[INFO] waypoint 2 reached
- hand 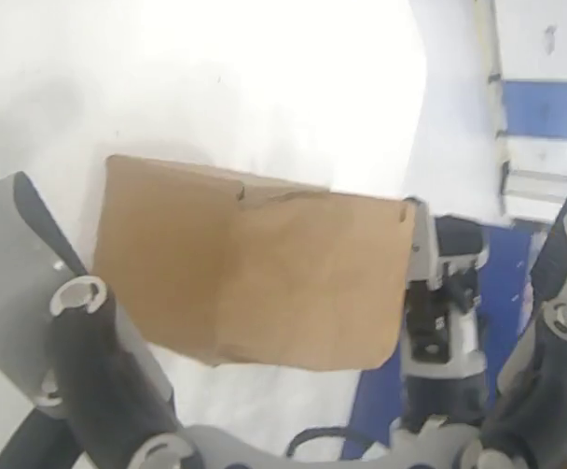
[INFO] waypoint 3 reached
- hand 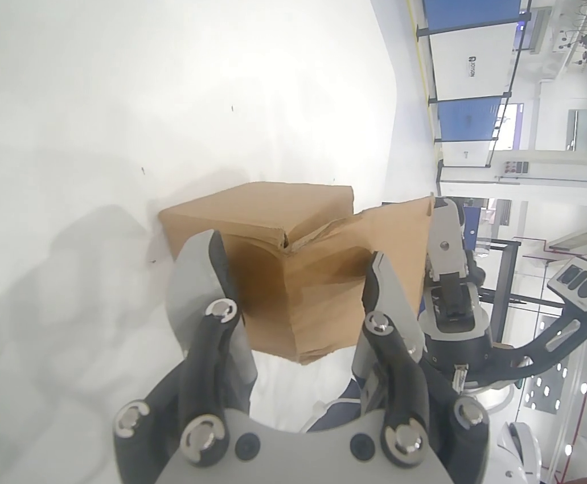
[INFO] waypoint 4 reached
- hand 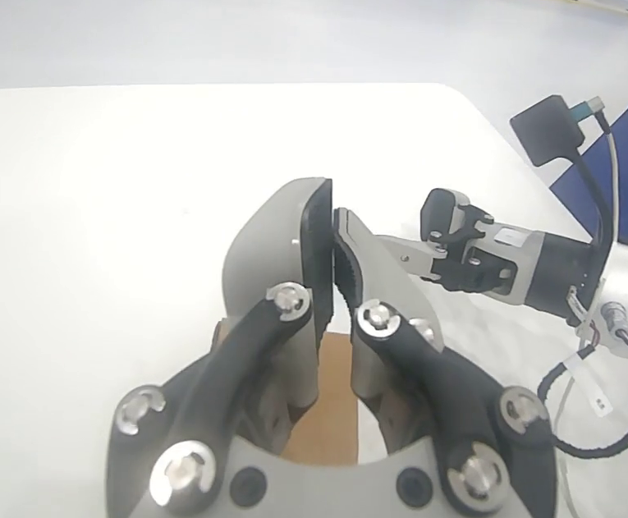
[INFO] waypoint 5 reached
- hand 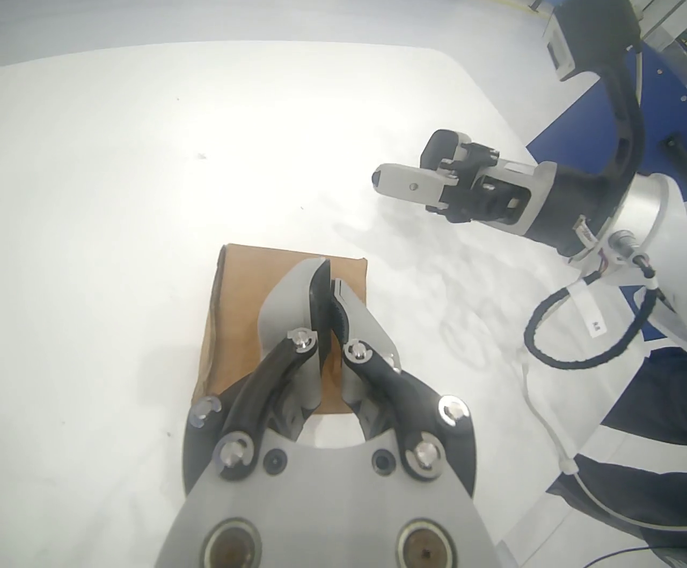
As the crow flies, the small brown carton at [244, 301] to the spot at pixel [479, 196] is 17.3 centimetres.
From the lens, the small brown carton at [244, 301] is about 17.9 centimetres away.
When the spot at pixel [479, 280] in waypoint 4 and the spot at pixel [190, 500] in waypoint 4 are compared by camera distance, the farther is the spot at pixel [479, 280] in waypoint 4.
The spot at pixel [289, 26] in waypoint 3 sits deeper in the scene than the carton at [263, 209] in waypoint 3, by 9.9 centimetres.
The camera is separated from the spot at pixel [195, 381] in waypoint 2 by 31.0 centimetres.
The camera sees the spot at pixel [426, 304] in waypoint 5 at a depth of 25.0 centimetres.
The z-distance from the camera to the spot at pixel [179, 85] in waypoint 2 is 24.6 centimetres.
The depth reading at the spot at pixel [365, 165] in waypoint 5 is 29.3 centimetres.
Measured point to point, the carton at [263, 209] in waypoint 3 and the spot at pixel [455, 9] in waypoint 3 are 404.5 centimetres apart.
